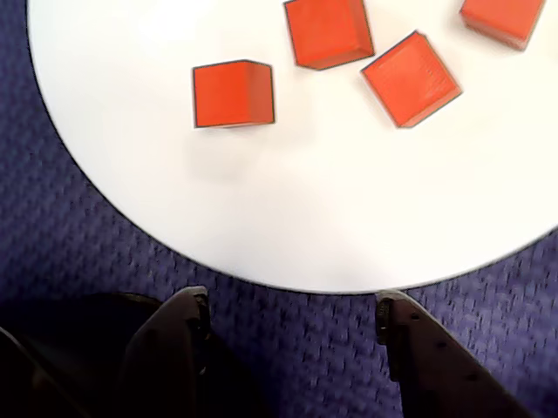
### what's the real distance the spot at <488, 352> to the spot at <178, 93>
The spot at <488, 352> and the spot at <178, 93> are 164 mm apart.

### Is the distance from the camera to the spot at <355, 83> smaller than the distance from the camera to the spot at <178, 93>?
yes

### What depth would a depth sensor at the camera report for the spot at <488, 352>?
Measured from the camera, the spot at <488, 352> is 159 mm away.

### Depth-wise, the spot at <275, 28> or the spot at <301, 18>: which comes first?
Between the spot at <275, 28> and the spot at <301, 18>, the one more in the foreground is the spot at <301, 18>.

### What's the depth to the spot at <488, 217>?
Measured from the camera, the spot at <488, 217> is 153 mm away.

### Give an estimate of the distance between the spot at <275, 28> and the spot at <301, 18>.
The Euclidean distance from the spot at <275, 28> to the spot at <301, 18> measures 26 mm.

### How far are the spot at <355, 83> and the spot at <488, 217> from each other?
The direct distance between the spot at <355, 83> and the spot at <488, 217> works out to 67 mm.

